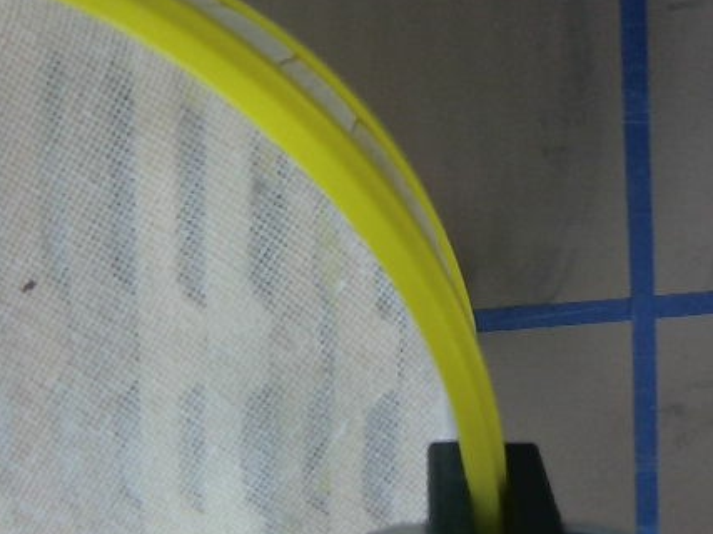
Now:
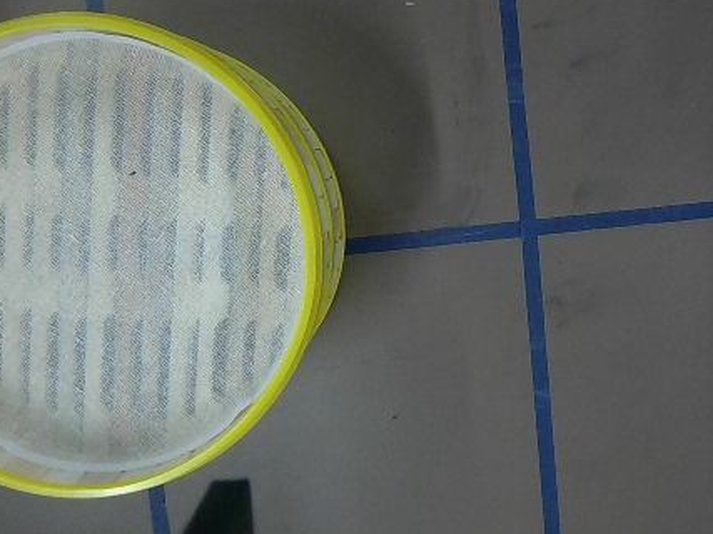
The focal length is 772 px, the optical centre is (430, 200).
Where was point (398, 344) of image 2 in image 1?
hidden
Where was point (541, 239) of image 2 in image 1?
[661, 323]
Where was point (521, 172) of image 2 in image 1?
[637, 228]
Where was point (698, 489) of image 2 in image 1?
out of view
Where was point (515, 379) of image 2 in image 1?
[610, 512]
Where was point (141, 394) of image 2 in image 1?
out of view
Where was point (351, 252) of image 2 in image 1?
hidden
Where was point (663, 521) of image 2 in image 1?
out of view
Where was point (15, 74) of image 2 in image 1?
out of view
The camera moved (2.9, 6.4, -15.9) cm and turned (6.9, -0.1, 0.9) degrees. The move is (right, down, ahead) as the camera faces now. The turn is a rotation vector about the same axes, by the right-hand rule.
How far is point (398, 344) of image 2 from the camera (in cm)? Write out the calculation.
Same point in image 1: hidden, so can't triangulate
Depth by eye ≈ 47.4 cm
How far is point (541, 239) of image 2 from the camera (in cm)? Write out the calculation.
Same point in image 1: (661, 323)
Lens distortion: small
Without the rotation = (661, 323) rotated by (-6.9, 0.1, -0.9) degrees = (671, 417)
Parallax in y = 417 − 239 = 178 px
Pixels from centre = 417 − 200 = 217 px
Depth = (focal length × move down − pixels from centre × move ahead) ÷ parallax = (772 × 6.4 − 217 × (-15.9)) ÷ 178 = (4940.8 − (-3450.3)) ÷ 178 = 8391.1 ÷ 178 = 47.1 cm
